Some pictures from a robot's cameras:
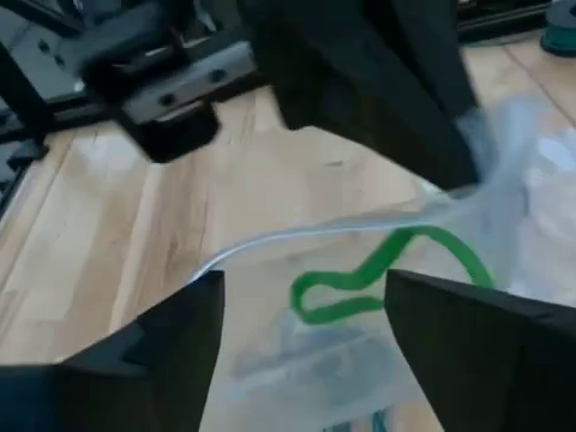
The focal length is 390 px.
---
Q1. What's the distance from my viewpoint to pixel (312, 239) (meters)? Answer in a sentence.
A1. The depth is 0.34 meters.

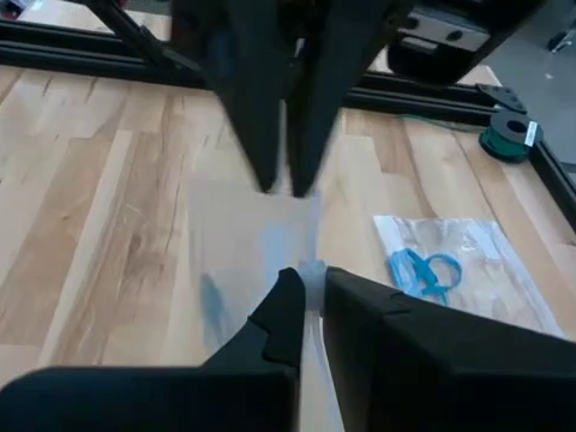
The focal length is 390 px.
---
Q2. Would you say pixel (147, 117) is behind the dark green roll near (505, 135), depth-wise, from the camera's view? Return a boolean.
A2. False

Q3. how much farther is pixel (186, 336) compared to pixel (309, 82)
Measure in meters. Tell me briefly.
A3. Roughly 0.18 meters.

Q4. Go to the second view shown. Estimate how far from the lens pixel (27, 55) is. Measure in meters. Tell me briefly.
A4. 0.45 meters, roughly.

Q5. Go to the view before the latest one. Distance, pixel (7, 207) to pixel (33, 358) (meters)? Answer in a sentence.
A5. They're about 0.23 meters apart.

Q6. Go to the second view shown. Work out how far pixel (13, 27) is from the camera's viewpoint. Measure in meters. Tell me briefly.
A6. Roughly 0.47 meters.

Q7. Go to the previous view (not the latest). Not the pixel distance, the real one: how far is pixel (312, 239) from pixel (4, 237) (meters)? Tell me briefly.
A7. Somewhere around 0.35 meters.

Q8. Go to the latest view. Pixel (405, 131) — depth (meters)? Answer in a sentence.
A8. I'd say 0.53 meters.

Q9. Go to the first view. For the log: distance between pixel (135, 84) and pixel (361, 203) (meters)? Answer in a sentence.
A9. The distance is about 0.25 meters.

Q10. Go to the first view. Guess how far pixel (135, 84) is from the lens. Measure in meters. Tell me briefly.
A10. Close to 0.14 meters.

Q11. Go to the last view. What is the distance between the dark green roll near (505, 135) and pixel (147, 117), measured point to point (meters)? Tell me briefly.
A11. Close to 0.45 meters.

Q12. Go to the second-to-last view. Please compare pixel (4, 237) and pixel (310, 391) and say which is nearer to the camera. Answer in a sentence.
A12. Pixel (310, 391) sits closer.

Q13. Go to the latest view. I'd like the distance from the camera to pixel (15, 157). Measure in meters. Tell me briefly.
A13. About 0.37 meters.

